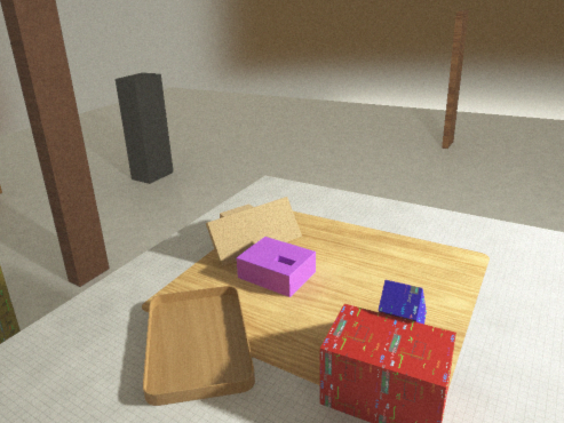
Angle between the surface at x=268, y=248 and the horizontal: 0°
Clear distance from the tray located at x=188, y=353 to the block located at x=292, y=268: 4 cm
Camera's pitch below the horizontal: 26°
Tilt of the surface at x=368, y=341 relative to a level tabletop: 0°
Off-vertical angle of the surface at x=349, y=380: 0°
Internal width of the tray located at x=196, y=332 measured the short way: 13 cm
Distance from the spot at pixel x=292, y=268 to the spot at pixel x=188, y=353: 21 cm
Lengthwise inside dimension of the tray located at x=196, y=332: 19 cm
